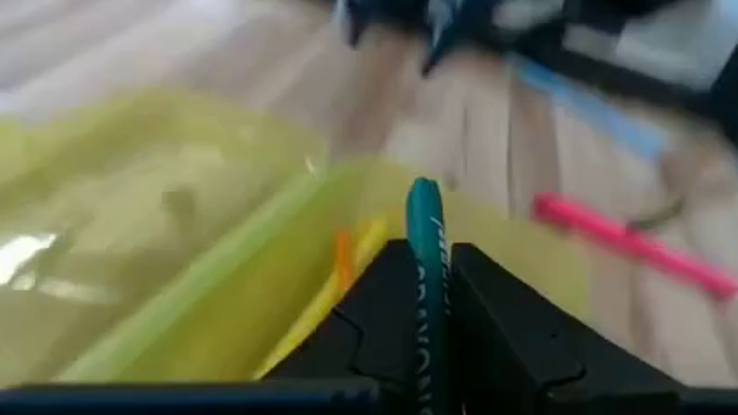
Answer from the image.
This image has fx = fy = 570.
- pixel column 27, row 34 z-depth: 0.40 m
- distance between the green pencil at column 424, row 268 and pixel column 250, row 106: 0.32 m
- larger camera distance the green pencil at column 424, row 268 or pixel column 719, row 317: pixel column 719, row 317
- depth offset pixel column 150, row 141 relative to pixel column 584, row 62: -0.26 m
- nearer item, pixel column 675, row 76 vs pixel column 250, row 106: pixel column 250, row 106
